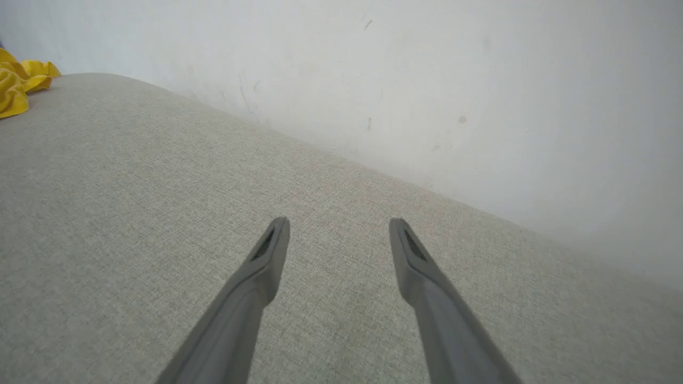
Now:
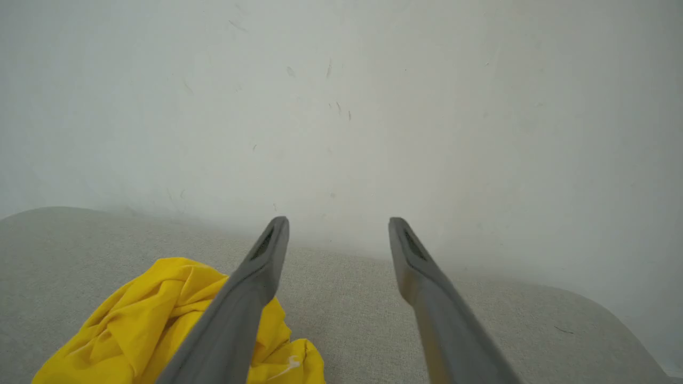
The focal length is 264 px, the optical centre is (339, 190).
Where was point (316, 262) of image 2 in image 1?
[438, 205]
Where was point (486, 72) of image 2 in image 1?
out of view
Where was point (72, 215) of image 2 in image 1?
[133, 83]
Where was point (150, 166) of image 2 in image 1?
[226, 44]
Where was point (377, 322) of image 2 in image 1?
[566, 332]
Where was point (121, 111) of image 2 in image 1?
out of view
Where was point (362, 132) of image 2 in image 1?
[565, 14]
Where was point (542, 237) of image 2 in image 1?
out of view
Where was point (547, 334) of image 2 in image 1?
out of view
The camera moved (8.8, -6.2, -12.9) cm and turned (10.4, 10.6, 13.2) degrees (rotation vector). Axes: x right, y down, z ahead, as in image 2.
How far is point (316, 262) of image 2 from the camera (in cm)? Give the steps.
Same point in image 1: (438, 205)
Lens distortion: small
With the camera's turn undone = (438, 205) rotated by (-10.4, -10.6, -13.2) degrees = (393, 235)
Shift in x = 393 - 316 = 77 px
Pixels from centre = 393 - 339 = 54 px
Depth = (focal length * move right - pixels from centre * move ahead) / shift = (264 * 8.8 - 54 * (-12.9)) / 77 = (2323.2 - (-696.6)) / 77 = 3019.8 / 77 = 39.2 cm
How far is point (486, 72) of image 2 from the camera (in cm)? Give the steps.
Same point in image 1: out of view, so can't triangulate
Estimated depth ≈ 34.9 cm
